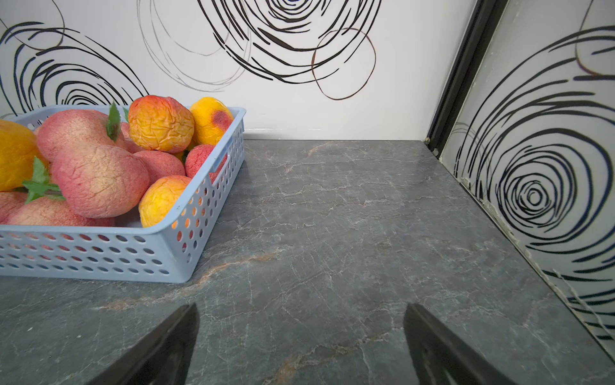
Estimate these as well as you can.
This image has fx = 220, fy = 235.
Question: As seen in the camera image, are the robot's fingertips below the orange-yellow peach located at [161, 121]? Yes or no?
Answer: Yes

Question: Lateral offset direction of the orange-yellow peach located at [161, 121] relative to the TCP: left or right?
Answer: Left

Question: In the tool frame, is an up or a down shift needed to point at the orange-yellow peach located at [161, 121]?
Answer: Up

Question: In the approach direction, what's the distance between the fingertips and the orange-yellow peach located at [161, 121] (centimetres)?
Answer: 19.3 cm

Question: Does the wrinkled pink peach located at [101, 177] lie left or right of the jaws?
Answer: Left

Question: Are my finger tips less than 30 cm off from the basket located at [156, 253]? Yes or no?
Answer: Yes

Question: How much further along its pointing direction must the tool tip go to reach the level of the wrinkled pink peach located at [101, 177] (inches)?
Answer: 4.2 in

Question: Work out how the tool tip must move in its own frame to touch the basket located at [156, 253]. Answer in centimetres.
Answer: Left 12.2 cm / down 3.5 cm / forward 7.6 cm

